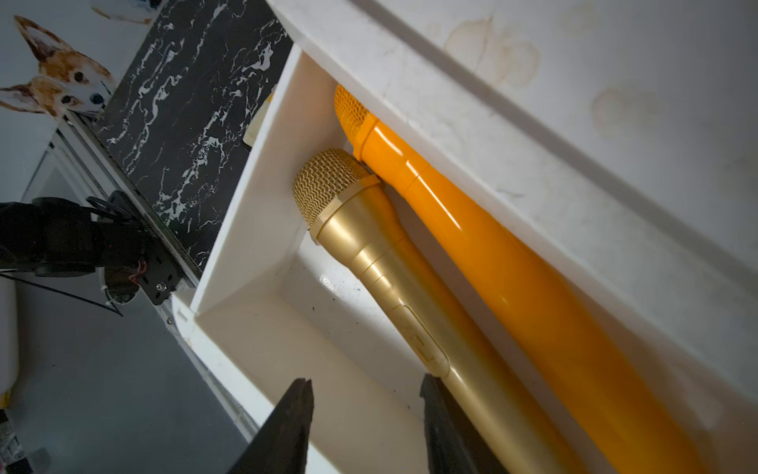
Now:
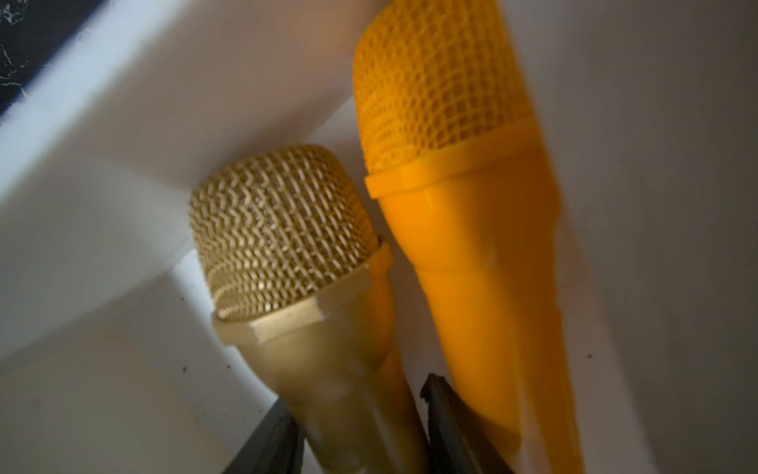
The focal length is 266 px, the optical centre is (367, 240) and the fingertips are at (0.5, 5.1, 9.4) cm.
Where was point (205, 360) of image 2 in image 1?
[320, 300]
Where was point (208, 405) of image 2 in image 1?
[328, 327]
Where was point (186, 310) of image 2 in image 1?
[308, 274]
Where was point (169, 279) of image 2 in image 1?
[295, 259]
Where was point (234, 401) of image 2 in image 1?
[342, 321]
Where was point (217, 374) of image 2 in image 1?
[330, 307]
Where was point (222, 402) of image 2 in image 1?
[334, 324]
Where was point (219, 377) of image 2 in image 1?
[331, 308]
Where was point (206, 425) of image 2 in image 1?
[329, 341]
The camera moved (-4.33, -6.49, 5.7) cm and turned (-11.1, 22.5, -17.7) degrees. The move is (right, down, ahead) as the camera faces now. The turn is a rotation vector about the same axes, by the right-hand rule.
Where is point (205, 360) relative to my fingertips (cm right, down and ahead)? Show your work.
In image 1: (320, 300)
Lens distortion: small
Corrected for the turn = (320, 300) rotated by (11.1, -22.5, 17.7) degrees = (190, 216)
Disparity in y = 216 − 360 = -144 px
Pixels from centre = 216 − 240 = -24 px
Depth = (focal length × move down − pixels from centre × move ahead) / disparity = (266 × (-6.49) − (-24) × 5.7) / (-144) = (-1726.34 − (-136.8)) / (-144) = -1589.54 / (-144) = 11.0 cm
Right of the camera ≈ -6.7 cm
Down from the camera ≈ 4.6 cm
From the fingertips = (right, down, depth) − fingertips = (-6.7, 4.6, 11.0) − (0.5, 5.1, 9.4) = (-7.2, -0.5, 1.6) cm
Would the fingertips close on that exact spot? no
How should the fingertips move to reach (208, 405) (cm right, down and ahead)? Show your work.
In image 1: (328, 327)
Lens distortion: small
Corrected for the turn = (328, 327) rotated by (11.1, -22.5, 17.7) degrees = (193, 247)
Disparity in y = 247 − 405 = -158 px
Pixels from centre = 247 − 240 = 7 px
Depth = (focal length × move down − pixels from centre × move ahead) / disparity = (266 × (-6.49) − 7 × 5.7) / (-158) = (-1726.34 − 39.9) / (-158) = -1766.24 / (-158) = 11.2 cm
Right of the camera ≈ -6.7 cm
Down from the camera ≈ 6.5 cm
From the fingertips = (right, down, depth) − fingertips = (-6.7, 6.5, 11.2) − (0.5, 5.1, 9.4) = (-7.2, 1.4, 1.8) cm
Would the fingertips close on that exact spot? no
